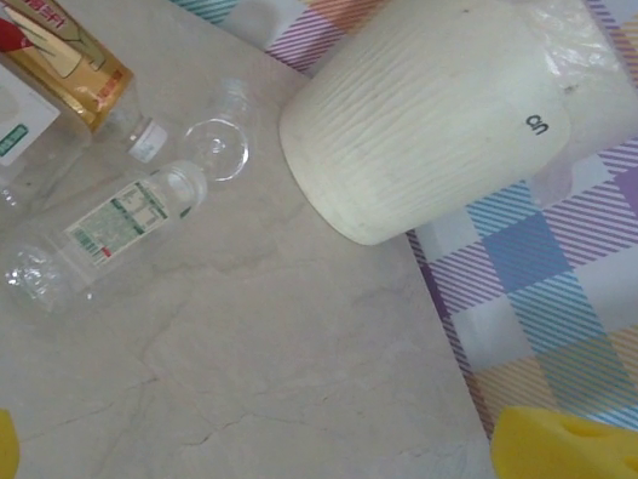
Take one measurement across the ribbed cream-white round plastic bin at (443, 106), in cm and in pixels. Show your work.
True span ≈ 26.5 cm
Edge pixels: (286, 155), (544, 47)
Span in pixels = √((544 - 286)² + (155 - 47)²) = 280 px
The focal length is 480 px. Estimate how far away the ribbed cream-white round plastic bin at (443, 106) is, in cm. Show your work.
Depth = focal length × true span / span in pixels = 480 × 26.5 / 280 = 45.4 cm
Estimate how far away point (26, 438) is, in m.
0.246
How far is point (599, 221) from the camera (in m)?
0.600
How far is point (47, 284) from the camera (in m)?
0.258
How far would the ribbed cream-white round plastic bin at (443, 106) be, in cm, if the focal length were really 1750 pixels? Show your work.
Depth = focal length × true span / span in pixels = 1750 × 26.5 / 280 = 165.6 cm
